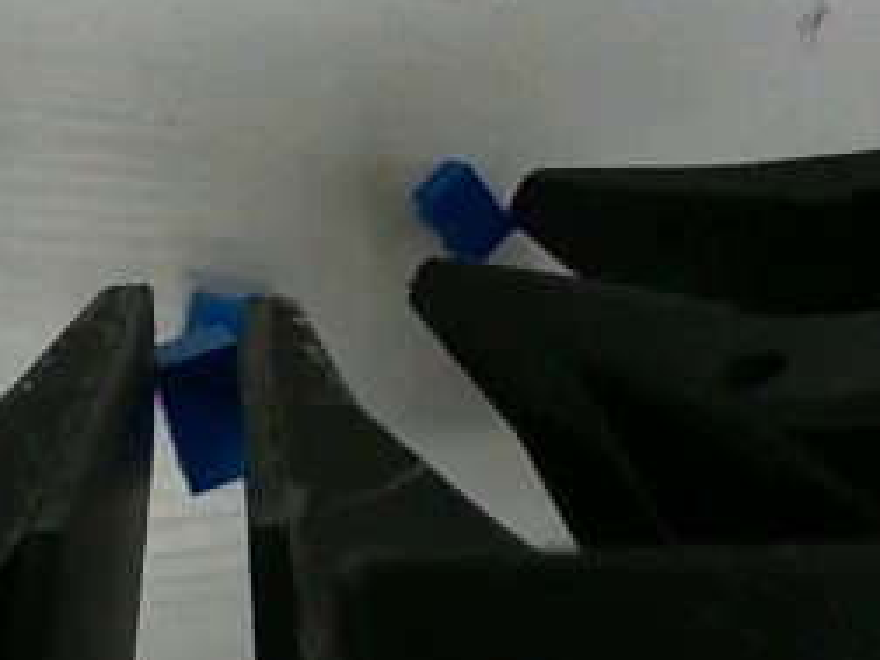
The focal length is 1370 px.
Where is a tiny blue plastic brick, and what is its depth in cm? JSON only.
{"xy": [455, 204], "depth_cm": 24.0}
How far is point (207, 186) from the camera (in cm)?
22.9
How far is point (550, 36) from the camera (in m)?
0.25
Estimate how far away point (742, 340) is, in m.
0.17
